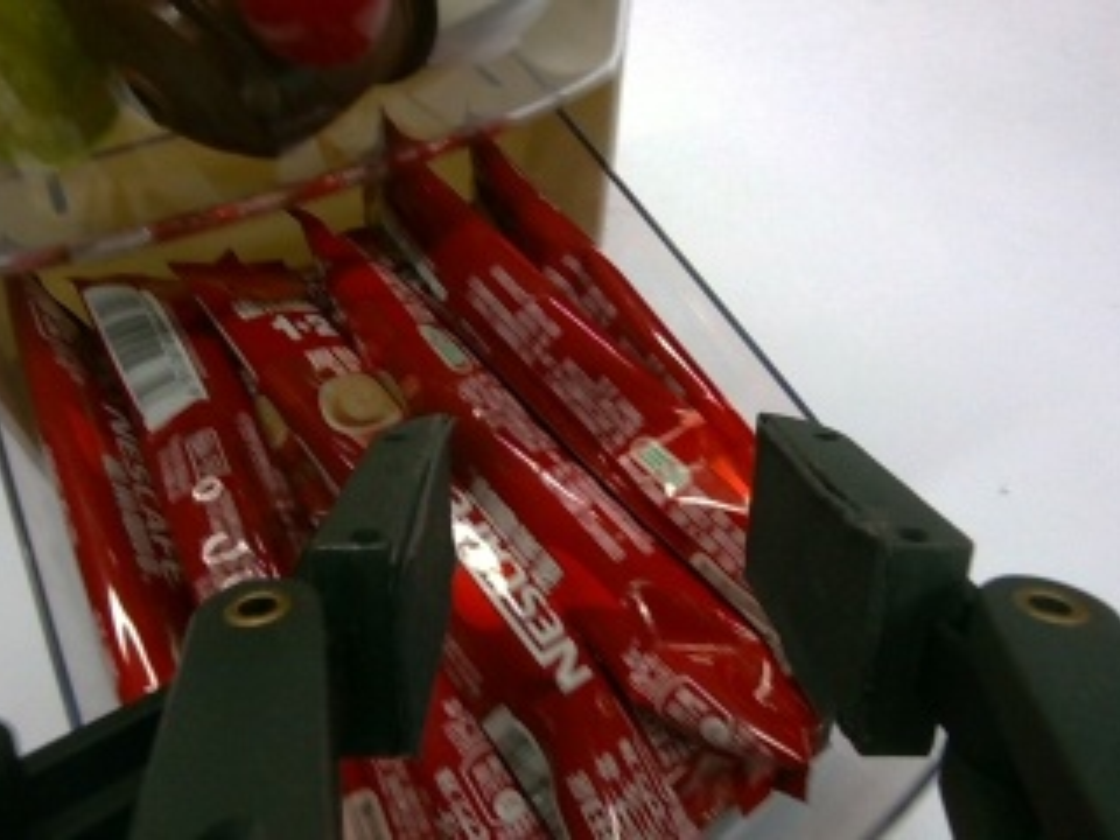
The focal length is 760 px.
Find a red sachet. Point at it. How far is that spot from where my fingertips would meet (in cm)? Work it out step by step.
Where the fingertips would meet: pixel (607, 470), depth ≈ 11.4 cm
Red sachet: pixel (103, 477), depth ≈ 12.2 cm
Forward = object depth - fingertip depth = 12.2 - 11.4 = 0.8 cm
Right of the fingertips ≈ -8.1 cm
Down from the fingertips ≈ 0.2 cm
Distance = √(forward² + right² + down²) = √(0.8² + (-8.1)² + 0.2²) = 8.1 cm
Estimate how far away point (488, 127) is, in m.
0.133
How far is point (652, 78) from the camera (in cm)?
34.4
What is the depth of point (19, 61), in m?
0.100
